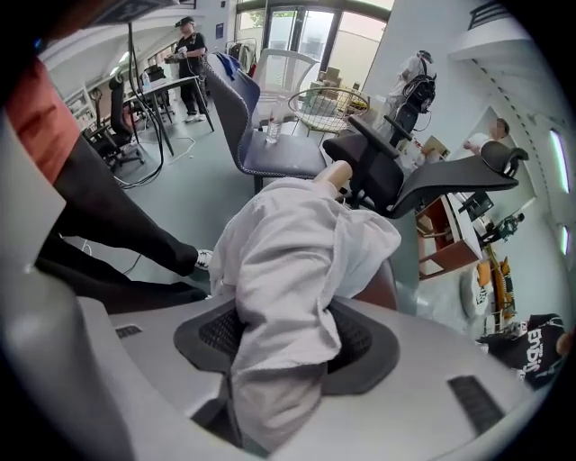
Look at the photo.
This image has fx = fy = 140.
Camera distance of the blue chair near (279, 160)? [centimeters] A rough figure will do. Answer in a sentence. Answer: The camera sees the blue chair near (279, 160) at a depth of 53 centimeters.
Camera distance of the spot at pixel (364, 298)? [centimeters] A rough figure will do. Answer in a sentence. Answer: The camera sees the spot at pixel (364, 298) at a depth of 32 centimeters.
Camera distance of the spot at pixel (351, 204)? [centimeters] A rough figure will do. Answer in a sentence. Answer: The camera sees the spot at pixel (351, 204) at a depth of 90 centimeters.
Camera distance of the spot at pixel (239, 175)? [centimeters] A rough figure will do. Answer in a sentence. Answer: The camera sees the spot at pixel (239, 175) at a depth of 107 centimeters.
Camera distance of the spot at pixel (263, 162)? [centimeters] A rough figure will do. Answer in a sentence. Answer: The camera sees the spot at pixel (263, 162) at a depth of 51 centimeters.
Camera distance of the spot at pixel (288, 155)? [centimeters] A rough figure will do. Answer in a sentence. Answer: The camera sees the spot at pixel (288, 155) at a depth of 56 centimeters.
